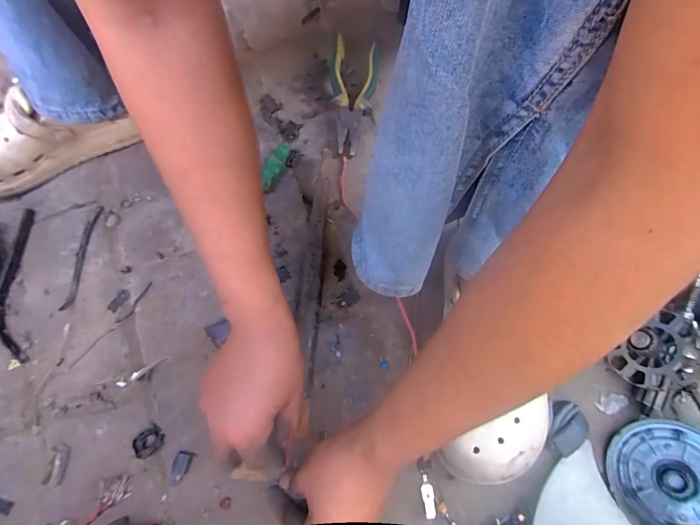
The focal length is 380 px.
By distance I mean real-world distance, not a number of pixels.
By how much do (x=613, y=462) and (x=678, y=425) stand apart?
6.7 centimetres

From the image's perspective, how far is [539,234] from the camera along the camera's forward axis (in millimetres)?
162

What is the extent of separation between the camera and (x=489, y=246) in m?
0.290

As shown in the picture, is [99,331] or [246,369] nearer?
[246,369]

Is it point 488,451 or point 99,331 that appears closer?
point 488,451

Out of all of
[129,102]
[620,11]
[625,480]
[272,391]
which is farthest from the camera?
[625,480]

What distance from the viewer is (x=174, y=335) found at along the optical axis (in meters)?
0.433

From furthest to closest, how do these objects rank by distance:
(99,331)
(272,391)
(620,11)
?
1. (99,331)
2. (272,391)
3. (620,11)

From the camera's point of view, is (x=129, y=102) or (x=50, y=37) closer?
(x=129, y=102)

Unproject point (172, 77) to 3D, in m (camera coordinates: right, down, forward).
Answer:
(-0.110, -0.114, 0.235)

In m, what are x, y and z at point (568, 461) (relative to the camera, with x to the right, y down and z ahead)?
(0.207, 0.188, 0.363)

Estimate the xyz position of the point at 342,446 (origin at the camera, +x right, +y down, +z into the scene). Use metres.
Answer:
(-0.005, 0.127, 0.268)

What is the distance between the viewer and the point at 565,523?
33.2 cm

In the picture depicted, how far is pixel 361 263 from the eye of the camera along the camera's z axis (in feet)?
1.021

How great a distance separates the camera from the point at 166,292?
1.477ft

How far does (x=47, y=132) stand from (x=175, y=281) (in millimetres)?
234

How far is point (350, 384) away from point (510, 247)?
269mm

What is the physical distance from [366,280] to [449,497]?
0.232 meters

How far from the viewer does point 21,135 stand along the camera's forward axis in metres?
0.454

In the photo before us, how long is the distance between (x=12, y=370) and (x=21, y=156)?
25.2cm

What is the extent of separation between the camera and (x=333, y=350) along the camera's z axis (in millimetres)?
415

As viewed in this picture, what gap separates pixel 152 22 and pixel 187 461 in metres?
0.380

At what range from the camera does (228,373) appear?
11.55 inches
